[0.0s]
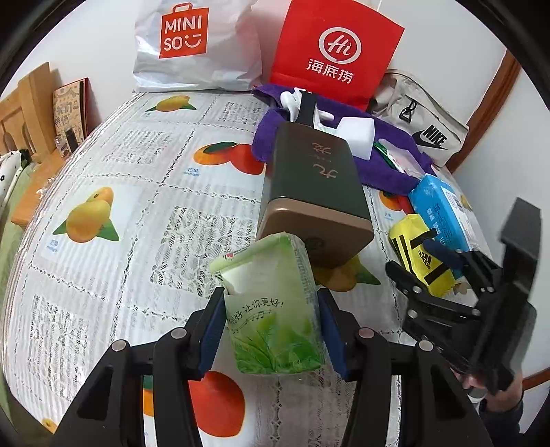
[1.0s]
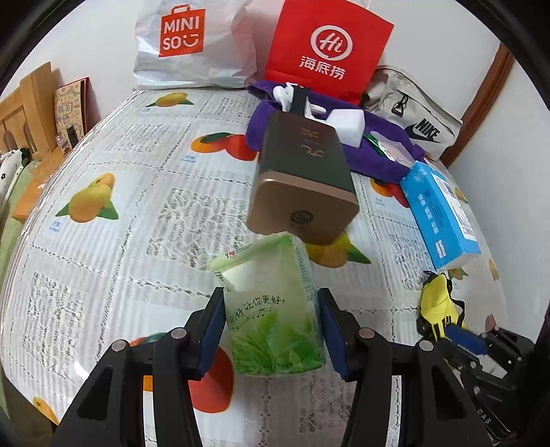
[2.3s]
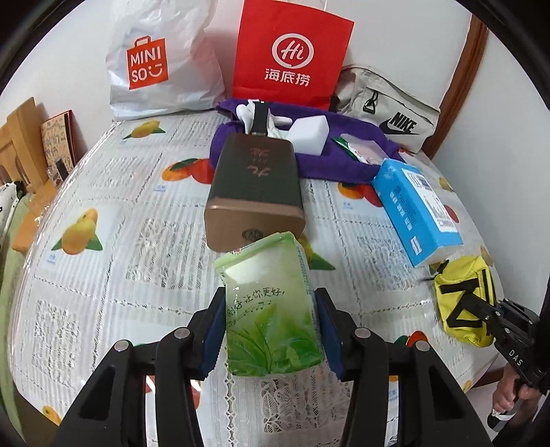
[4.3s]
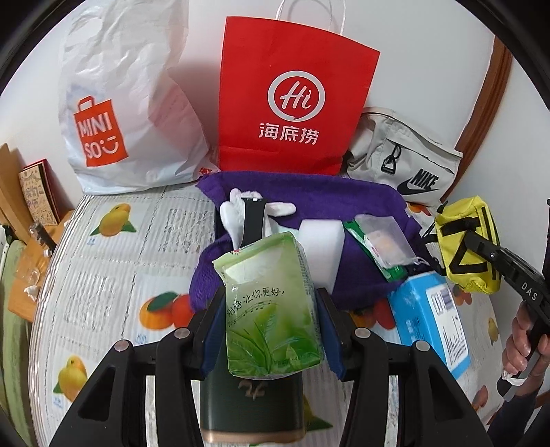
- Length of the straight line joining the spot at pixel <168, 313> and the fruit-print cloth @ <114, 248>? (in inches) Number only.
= 5.1
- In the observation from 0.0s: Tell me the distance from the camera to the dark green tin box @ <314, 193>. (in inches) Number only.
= 5.4
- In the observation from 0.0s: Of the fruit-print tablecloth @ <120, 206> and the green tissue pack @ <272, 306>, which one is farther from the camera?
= fruit-print tablecloth
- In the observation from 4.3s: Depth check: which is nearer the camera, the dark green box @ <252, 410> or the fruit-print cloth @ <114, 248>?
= dark green box
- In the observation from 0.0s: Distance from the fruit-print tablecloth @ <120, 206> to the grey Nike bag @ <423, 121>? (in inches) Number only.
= 23.6
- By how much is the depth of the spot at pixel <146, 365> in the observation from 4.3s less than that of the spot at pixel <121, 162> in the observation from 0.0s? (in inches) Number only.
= 4.9
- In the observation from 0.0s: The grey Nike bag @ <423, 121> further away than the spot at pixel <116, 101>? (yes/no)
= Yes
